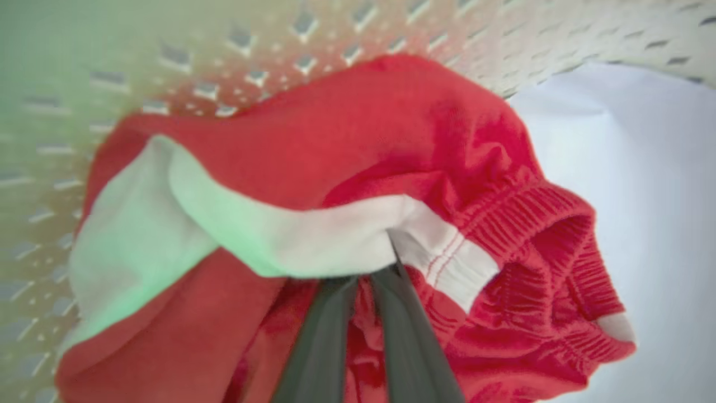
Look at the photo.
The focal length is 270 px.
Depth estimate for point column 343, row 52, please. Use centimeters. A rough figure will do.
9
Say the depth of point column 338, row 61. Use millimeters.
88
